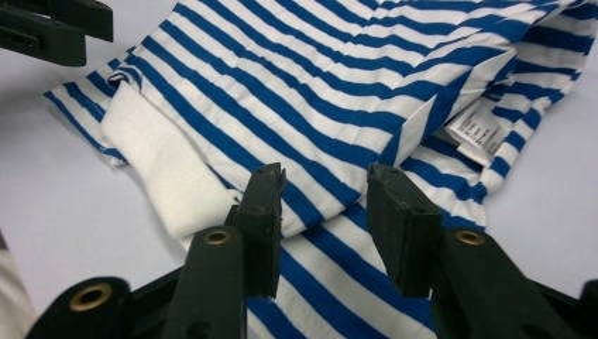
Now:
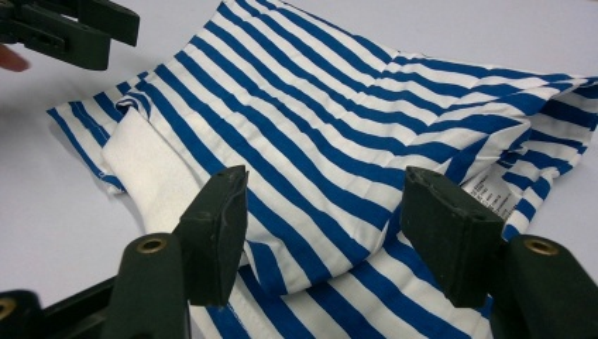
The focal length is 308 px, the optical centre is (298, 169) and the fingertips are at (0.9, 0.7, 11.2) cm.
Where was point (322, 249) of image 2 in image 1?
[314, 194]
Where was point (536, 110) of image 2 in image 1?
[521, 35]
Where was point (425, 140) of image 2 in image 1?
[410, 81]
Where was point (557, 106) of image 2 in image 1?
[550, 34]
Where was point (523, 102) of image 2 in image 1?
[507, 29]
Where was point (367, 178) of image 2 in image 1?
[355, 125]
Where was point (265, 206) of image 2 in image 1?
[257, 160]
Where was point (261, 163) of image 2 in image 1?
[252, 120]
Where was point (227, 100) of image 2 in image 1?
[215, 65]
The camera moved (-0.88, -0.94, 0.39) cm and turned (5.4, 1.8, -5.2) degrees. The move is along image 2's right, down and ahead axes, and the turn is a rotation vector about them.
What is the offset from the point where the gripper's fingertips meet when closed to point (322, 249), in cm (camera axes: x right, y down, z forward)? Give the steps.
In image 1: (314, 194)
Lens distortion: small
Corrected for the turn = (314, 194) rotated by (-5.4, -1.8, 5.2) degrees = (301, 224)
Disparity in y = 224 − 249 = -25 px
Pixels from centre = 224 − 169 = 55 px
Depth = (focal length × move down − pixels from centre × move ahead) / disparity = (308 × (-0.94) − 55 × 0.39) / (-25) = (-289.52 − 21.45) / (-25) = -310.97 / (-25) = 12.4 cm
Right of the camera = (x − centre x) × depth / focal length = (322 − 298) × 12.4 / 308 = 1.0 cm
Down from the camera = (y − centre y) × depth / focal length = (249 − 169) × 12.4 / 308 = 3.2 cm
Offset = (right, down, depth) − fingertips = (1.0, 3.2, 12.4) − (0.9, 0.7, 11.2) = (0.1, 2.5, 1.2) cm
Between the fingers? no
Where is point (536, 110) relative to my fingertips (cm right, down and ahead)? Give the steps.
In image 1: (521, 35)
Lens distortion: small
Corrected for the turn = (521, 35) rotated by (-5.4, -1.8, 5.2) degrees = (509, 90)
Disparity in x = 509 − 536 = -27 px
Pixels from centre = 509 − 298 = 211 px
Depth = (focal length × move right − pixels from centre × move ahead) / disparity = (308 × (-0.88) − 211 × 0.39) / (-27) = (-271.04 − 82.29) / (-27) = -353.33 / (-27) = 13.1 cm
Right of the camera ≈ 10.3 cm
Down from the camera ≈ -2.5 cm
Offset = (right, down, depth) − fingertips = (10.3, -2.5, 13.1) − (0.9, 0.7, 11.2) = (9.4, -3.2, 1.9) cm
Between the fingers? no
